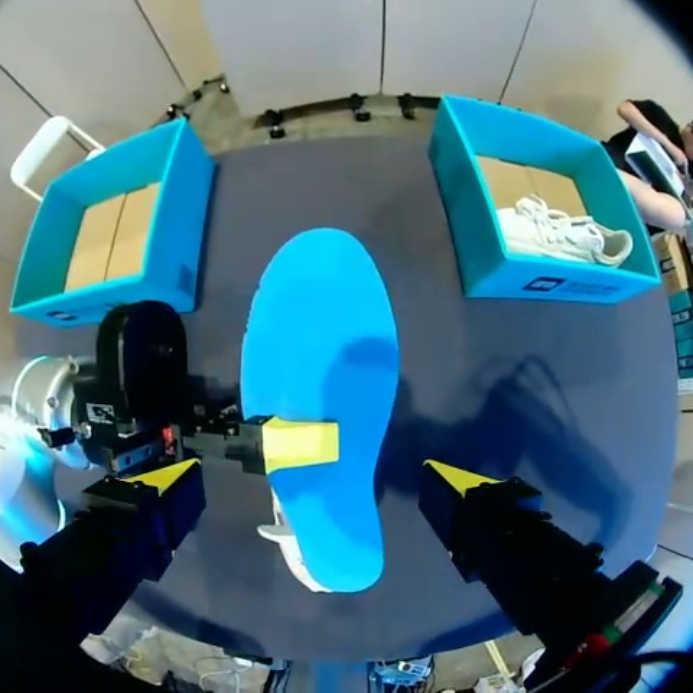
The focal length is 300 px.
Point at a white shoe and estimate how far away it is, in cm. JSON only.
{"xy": [534, 230], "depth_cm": 32.8}
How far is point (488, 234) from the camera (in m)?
0.294
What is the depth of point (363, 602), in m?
0.356
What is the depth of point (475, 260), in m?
0.345
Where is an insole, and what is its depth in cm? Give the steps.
Position in the image: (319, 347)
Edges: (241, 404), (390, 413)
Span in the image = sqrt((390 - 241)**2 + (413 - 404)**2) = 149 px
Actual span ~ 8.2 cm
Distance = focal length * actual span / span in the image = 300 * 8.2 / 149 = 16.5 cm
